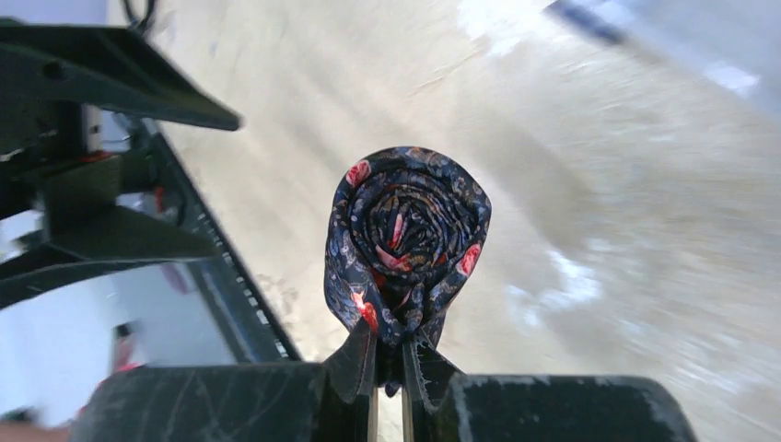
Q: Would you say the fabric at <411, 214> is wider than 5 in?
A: Nope
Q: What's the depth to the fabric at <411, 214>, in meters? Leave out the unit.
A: 0.137
